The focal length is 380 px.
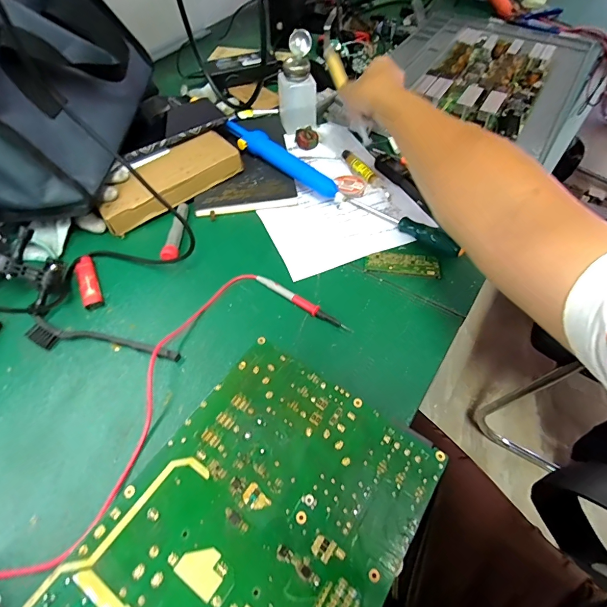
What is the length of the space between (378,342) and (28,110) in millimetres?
452

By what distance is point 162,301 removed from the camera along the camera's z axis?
455mm

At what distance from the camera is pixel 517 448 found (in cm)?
105.7

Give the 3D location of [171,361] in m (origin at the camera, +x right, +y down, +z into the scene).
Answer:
(-0.137, 0.061, 0.401)

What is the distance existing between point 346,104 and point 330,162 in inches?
3.62

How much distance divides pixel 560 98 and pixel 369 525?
3.456 ft

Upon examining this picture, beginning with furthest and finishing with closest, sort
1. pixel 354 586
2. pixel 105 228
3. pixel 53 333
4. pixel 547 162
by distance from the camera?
pixel 547 162, pixel 105 228, pixel 53 333, pixel 354 586

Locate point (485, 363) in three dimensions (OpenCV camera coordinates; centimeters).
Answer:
(57.6, 19.2, 121.9)

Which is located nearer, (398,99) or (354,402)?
(354,402)

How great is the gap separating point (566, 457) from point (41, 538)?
1.227m

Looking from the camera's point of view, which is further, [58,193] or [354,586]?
[58,193]

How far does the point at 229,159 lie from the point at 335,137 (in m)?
0.190

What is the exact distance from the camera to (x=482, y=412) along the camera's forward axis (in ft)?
3.505

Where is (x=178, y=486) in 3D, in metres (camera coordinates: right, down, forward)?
(-0.098, 0.143, 0.300)

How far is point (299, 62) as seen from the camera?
585mm

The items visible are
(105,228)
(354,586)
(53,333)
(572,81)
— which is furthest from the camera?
(572,81)

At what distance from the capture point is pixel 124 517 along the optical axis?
287 mm

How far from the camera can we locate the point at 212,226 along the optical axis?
0.524 metres

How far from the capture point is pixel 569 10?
1122mm

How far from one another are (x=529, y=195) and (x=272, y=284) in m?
0.270

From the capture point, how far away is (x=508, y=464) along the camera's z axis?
104.7 cm

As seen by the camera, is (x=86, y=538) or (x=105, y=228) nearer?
(x=86, y=538)

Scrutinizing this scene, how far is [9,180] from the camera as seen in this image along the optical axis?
0.436 m
